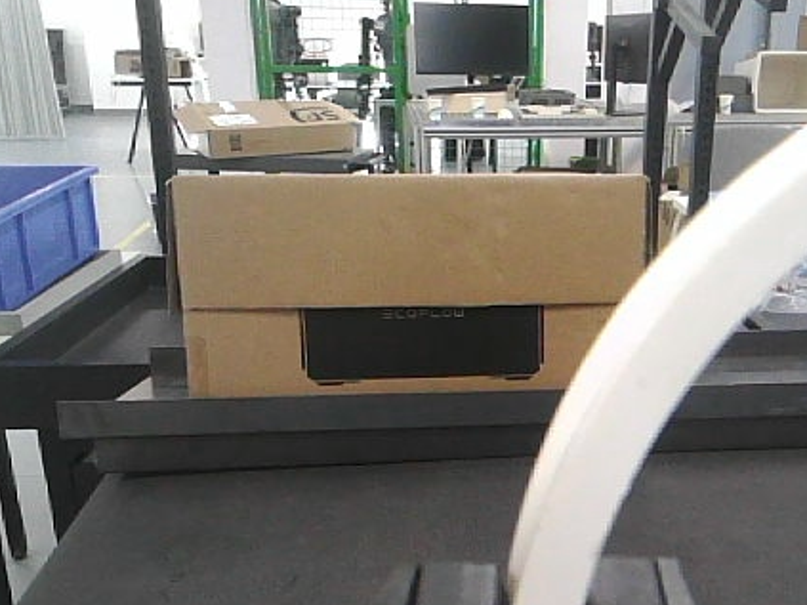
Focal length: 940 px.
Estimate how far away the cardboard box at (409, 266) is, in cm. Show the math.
Actual span ≈ 21.4 cm
Edges: (409, 174), (411, 391)
Span in pixels = √((411 − 409)² + (391 − 174)²) = 217 px
Depth = focal length × actual span / span in pixels = 940 × 21.4 / 217 = 92.7 cm
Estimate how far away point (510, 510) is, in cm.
85.5
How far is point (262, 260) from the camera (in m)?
0.89
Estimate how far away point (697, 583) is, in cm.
75.6
